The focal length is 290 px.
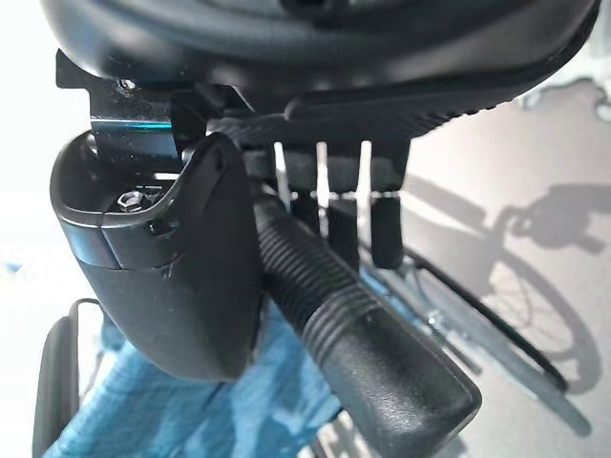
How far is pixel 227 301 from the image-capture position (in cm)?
7.5

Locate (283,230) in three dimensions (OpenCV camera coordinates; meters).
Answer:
(-0.008, -0.003, 0.102)

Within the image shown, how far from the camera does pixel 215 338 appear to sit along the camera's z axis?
75mm

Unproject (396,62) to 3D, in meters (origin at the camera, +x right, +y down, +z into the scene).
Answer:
(0.016, -0.031, 0.052)

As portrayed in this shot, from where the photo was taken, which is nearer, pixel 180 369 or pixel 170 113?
pixel 170 113

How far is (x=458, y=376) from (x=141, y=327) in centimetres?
7.9

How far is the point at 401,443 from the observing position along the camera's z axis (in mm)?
64

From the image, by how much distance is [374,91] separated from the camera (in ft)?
0.190

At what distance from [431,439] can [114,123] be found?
94 millimetres

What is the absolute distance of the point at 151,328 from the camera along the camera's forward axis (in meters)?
0.071

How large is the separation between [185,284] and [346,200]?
8.4cm

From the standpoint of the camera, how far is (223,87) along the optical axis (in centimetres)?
6.2

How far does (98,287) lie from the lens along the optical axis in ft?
0.210

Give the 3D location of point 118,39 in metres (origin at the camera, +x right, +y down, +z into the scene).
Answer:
(-0.030, -0.032, 0.046)

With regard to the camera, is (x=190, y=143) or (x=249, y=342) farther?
(x=249, y=342)

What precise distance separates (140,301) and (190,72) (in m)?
0.049

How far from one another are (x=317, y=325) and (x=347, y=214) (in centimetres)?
5.9

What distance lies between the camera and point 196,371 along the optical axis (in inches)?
3.19

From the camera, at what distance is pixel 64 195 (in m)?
0.055

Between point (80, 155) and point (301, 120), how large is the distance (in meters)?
0.047

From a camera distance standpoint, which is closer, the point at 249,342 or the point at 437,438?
the point at 437,438
